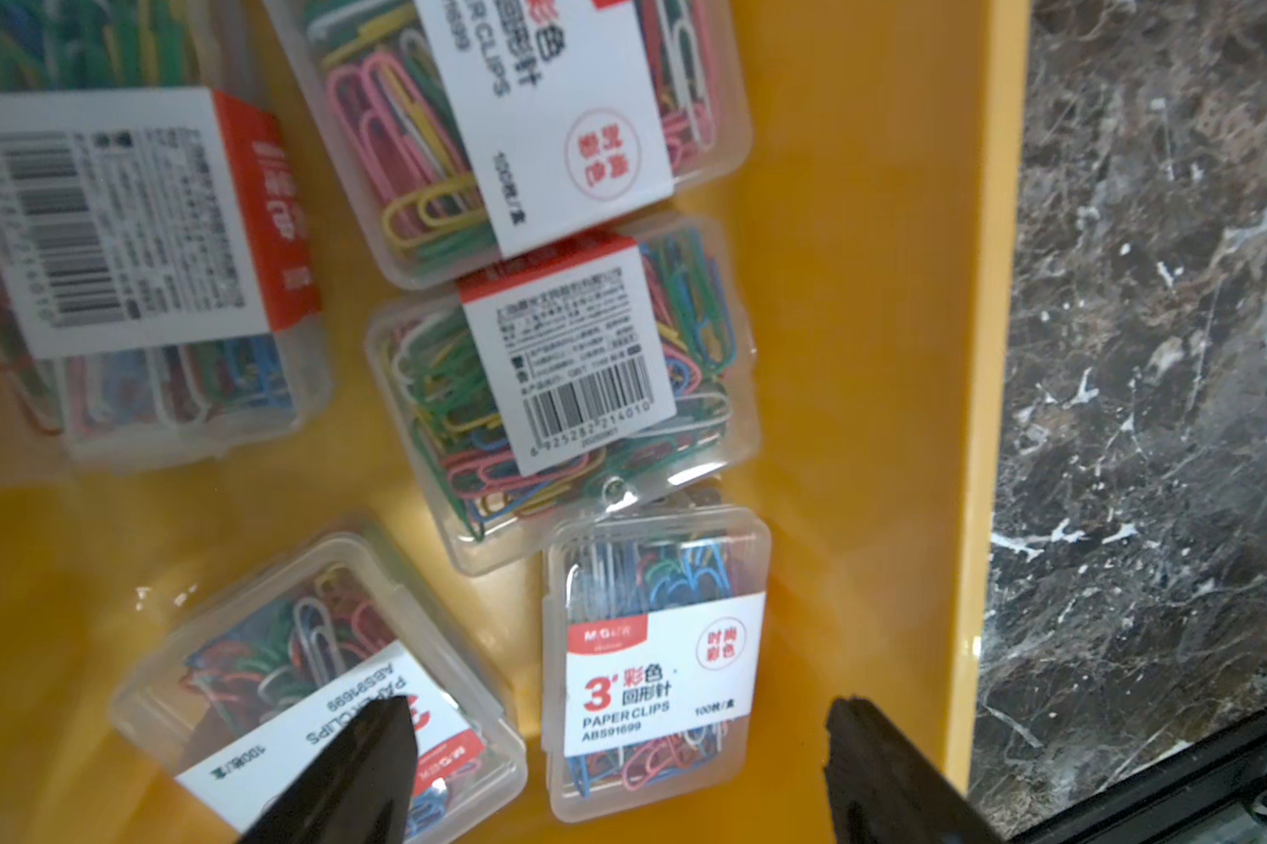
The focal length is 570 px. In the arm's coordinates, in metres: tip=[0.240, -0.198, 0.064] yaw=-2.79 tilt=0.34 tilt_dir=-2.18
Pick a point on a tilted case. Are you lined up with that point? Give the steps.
Tilted case: at (305, 688)
Going straight down, the gripper lands at: (583, 625)
Gap right in the picture ≈ -0.054 m
Gap up in the picture ≈ -0.004 m
Picture right, in the arm's axes = (cos(yaw), sin(yaw)) = (cos(-2.79), sin(-2.79)) = (-0.939, -0.344)
Picture up, in the arm's axes = (-sin(yaw), cos(yaw)) = (0.344, -0.939)
Move = gap right · picture right + gap up · picture up = -0.054 · (-0.939, -0.344) + (-0.004) · (0.344, -0.939) = (0.049, 0.022) m
New position = tip + move = (0.240, -0.198) + (0.049, 0.022) = (0.289, -0.176) m
Distance to move = √(0.049² + 0.022²) = 0.054 m
Lined up (within 0.02 m)? 0.054 ≥ 0.02, so no
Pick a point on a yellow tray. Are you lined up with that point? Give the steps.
Yellow tray: at (911, 292)
Going straight down, the gripper lands at: (583, 625)
Gap right in the picture ≈ 0.045 m
Gap up in the picture ≈ 0.065 m
Picture right, in the arm's axes = (cos(yaw), sin(yaw)) = (cos(-2.79), sin(-2.79)) = (-0.939, -0.344)
Picture up, in the arm's axes = (-sin(yaw), cos(yaw)) = (0.344, -0.939)
Move = gap right · picture right + gap up · picture up = 0.045 · (-0.939, -0.344) + 0.065 · (0.344, -0.939) = (-0.020, -0.077) m
New position = tip + move = (0.240, -0.198) + (-0.020, -0.077) = (0.220, -0.275) m
Distance to move = √((-0.020)² + (-0.077)²) = 0.080 m
Lined up (within 0.02 m)? 0.080 ≥ 0.02, so no
